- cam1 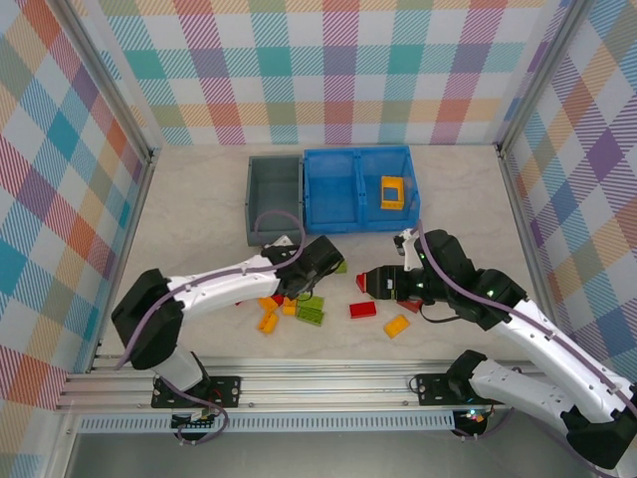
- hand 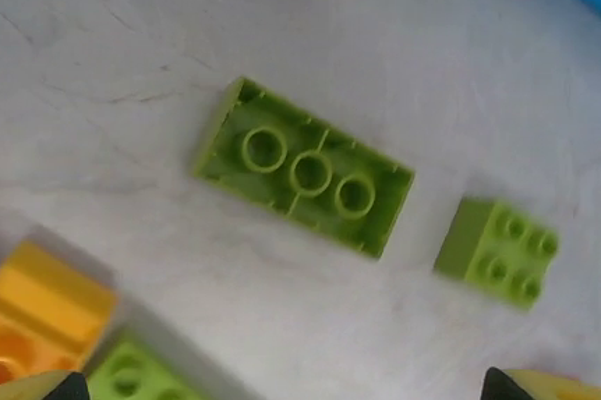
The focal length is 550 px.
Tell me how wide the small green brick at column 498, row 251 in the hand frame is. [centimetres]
3.7

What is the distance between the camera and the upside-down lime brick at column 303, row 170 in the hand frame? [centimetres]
17.0

